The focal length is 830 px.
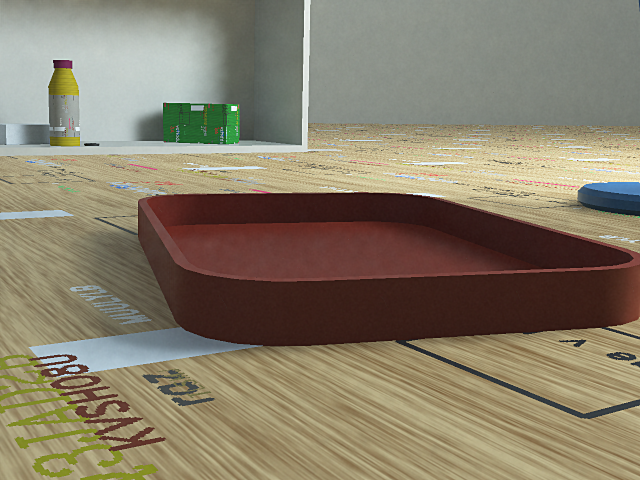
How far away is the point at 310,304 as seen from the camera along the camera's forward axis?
30.5 centimetres

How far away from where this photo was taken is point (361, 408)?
0.245 metres

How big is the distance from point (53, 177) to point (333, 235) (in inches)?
20.09

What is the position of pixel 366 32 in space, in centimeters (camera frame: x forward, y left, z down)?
(419.7, -23.5, -105.0)

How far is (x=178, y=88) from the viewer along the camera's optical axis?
5.327 ft

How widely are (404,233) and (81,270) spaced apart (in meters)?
0.226

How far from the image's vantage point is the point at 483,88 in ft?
15.323

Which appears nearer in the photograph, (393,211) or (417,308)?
(417,308)

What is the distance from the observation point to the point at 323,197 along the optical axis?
23.96 inches

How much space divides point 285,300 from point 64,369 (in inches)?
3.16

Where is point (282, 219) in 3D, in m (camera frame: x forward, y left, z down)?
(0.603, 0.027, -0.015)

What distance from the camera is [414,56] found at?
4.380 m

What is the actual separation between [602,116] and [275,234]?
16.676 ft

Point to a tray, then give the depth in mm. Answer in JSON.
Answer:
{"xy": [374, 249], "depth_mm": 500}

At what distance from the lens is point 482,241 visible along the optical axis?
1.706 ft

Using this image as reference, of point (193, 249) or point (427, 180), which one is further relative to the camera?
point (427, 180)

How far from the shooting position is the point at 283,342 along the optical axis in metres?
0.306

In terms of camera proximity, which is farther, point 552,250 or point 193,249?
point 193,249
